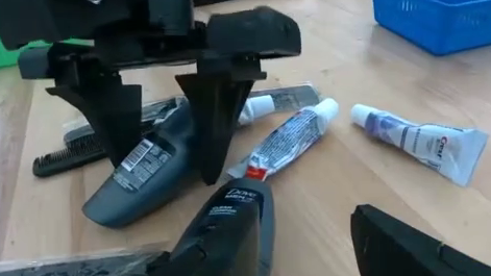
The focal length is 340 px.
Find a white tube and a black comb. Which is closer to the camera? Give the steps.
White tube: pixel (447, 147), depth ≈ 21.7 cm
Black comb: pixel (83, 151), depth ≈ 26.6 cm
Compare the depths: 21.7 < 26.6
Closer to the camera: white tube
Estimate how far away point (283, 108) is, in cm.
30.5
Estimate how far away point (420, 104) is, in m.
0.30
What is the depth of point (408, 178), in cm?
23.3
